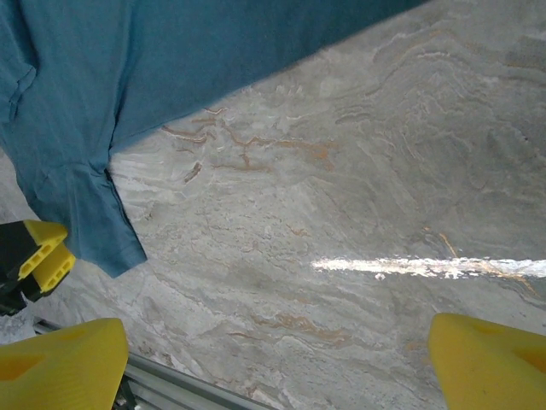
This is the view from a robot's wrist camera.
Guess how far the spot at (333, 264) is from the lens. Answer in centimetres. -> 18.6 centimetres.
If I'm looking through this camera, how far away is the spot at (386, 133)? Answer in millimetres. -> 146 millimetres.
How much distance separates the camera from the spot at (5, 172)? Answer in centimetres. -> 48.9 centimetres.
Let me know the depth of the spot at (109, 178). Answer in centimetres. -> 30.4 centimetres.
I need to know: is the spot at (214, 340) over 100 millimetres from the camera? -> Yes.
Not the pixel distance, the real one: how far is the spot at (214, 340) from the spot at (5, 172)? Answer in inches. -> 17.1 inches.
